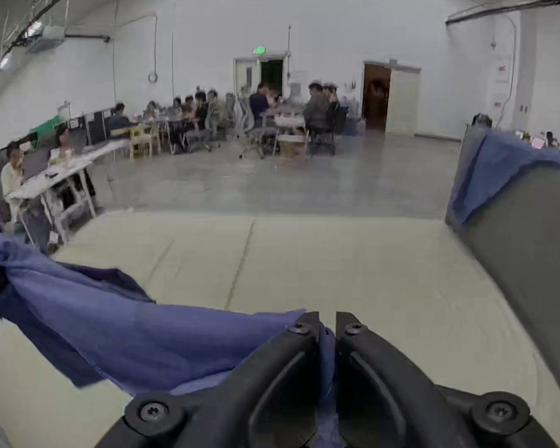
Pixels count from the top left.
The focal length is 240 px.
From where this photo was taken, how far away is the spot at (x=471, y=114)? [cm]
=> It's about 520.8 cm away.
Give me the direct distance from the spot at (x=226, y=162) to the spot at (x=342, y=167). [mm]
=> They're about 1870 mm apart.
